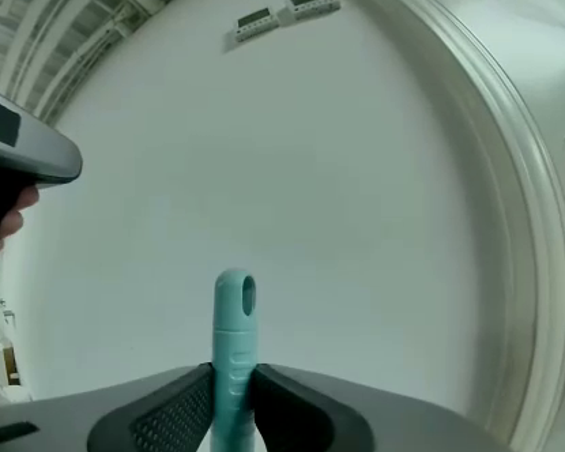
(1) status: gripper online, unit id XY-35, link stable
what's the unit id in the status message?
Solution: the unit id is XY-35.
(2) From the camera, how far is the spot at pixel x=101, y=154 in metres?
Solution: approx. 0.422 m
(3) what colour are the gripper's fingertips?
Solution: black
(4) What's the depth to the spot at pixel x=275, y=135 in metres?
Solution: approx. 0.255 m
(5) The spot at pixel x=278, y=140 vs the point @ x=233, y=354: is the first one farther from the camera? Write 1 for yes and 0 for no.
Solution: 1
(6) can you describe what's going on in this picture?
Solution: a gripper with dark textured fingers is holding a teal plastic handle upright, with a hole near its top end. behind it is a big plain pale wall with a couple of small devices mounted up high. on the left, part of a hand is holding a grey and black device.
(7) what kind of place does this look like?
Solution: indoors, facing a plain wall
